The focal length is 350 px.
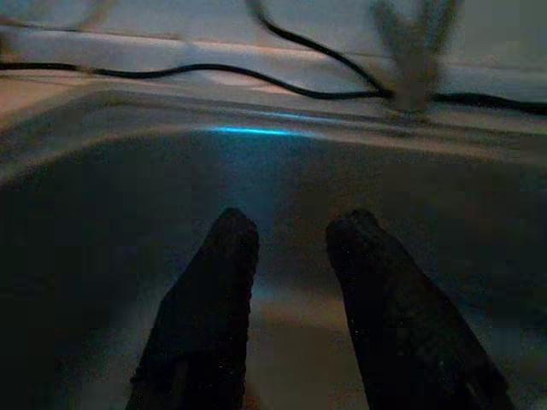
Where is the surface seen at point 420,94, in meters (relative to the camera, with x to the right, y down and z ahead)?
(0.109, -0.078, 0.251)

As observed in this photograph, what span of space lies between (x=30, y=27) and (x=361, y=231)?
378 millimetres

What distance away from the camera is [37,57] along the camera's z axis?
13.02 inches

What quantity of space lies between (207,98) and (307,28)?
0.10m

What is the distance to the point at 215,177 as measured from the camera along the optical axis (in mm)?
254

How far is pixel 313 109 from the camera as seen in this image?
0.937 ft

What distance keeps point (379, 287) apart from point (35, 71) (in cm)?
37.7

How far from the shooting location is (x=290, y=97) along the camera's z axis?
0.30 metres

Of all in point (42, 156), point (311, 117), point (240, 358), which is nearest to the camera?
point (240, 358)

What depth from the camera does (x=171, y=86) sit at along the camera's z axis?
318 millimetres

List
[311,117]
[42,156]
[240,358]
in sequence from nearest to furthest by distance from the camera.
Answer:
[240,358] < [42,156] < [311,117]

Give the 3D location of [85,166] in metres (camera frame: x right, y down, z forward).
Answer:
(-0.114, -0.022, 0.216)

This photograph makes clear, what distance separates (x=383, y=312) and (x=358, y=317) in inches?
0.44

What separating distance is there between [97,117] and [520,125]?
0.33 m

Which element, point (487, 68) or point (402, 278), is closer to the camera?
point (402, 278)

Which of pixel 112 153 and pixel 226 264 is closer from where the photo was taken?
pixel 226 264

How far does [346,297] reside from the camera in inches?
3.46

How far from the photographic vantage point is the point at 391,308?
6.6cm

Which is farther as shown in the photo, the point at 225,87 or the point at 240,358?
the point at 225,87

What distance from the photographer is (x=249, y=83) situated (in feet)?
1.03

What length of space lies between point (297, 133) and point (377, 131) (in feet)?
0.19

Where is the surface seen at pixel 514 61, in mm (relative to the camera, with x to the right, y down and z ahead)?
(199, -113, 282)

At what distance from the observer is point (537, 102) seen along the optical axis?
28.5cm
